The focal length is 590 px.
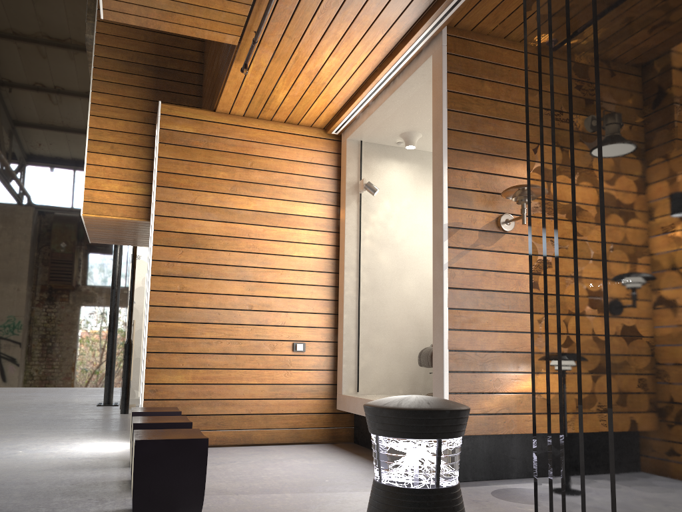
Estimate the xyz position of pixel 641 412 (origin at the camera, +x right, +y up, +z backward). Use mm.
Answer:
(575, -242, -1129)

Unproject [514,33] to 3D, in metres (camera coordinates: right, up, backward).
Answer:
(1.21, 1.76, -4.12)

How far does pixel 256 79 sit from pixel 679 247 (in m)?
4.24

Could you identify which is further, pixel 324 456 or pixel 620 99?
pixel 324 456

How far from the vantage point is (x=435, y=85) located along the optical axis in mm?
4059

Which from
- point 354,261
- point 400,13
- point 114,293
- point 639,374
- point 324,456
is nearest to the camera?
point 639,374

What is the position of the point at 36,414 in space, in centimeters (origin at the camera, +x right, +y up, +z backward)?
(-404, -171, -782)

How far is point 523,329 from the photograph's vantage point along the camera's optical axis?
3.97 m

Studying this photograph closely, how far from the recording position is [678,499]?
1136 millimetres

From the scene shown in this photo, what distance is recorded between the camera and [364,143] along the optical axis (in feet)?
19.1

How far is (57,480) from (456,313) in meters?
2.74

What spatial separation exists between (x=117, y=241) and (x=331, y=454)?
13.8ft

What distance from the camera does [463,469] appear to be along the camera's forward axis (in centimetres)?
389

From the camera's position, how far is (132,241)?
7475 millimetres

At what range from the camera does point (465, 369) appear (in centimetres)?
378

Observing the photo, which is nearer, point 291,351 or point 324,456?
point 324,456

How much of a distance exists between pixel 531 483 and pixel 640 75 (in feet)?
10.7

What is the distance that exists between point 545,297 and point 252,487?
280 cm

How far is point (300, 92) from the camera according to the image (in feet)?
16.7

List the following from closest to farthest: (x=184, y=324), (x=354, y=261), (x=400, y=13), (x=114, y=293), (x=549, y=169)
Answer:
1. (x=549, y=169)
2. (x=400, y=13)
3. (x=184, y=324)
4. (x=354, y=261)
5. (x=114, y=293)

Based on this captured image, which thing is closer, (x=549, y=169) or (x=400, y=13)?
(x=549, y=169)

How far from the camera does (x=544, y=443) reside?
131 cm

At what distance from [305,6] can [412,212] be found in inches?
99.1
